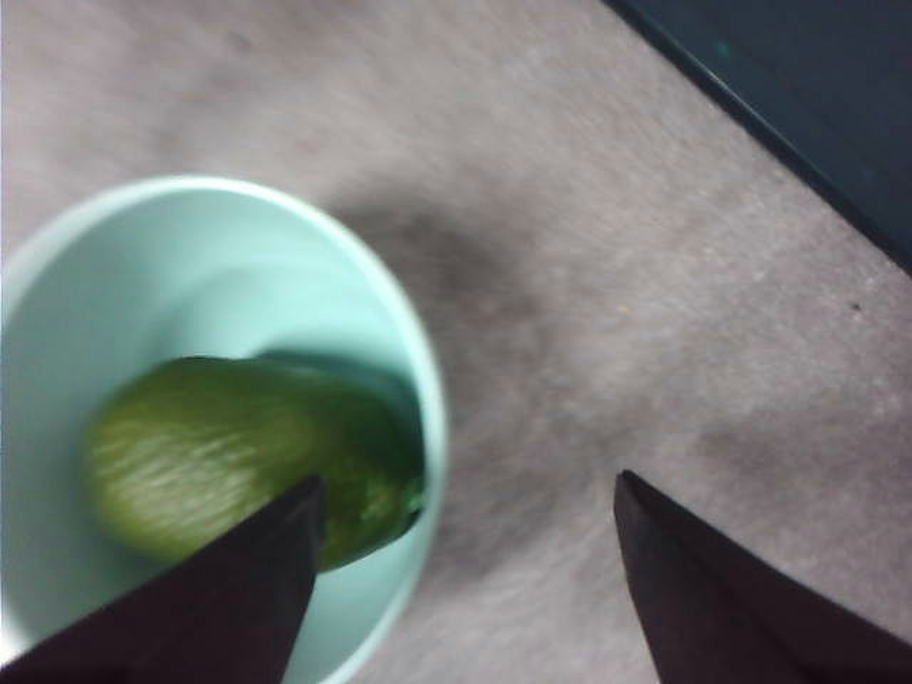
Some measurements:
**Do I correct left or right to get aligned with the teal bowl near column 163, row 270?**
left

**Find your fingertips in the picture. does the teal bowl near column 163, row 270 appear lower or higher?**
higher

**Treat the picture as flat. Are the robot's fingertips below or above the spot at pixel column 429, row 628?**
above

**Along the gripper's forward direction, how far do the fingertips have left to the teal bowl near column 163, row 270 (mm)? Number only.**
59

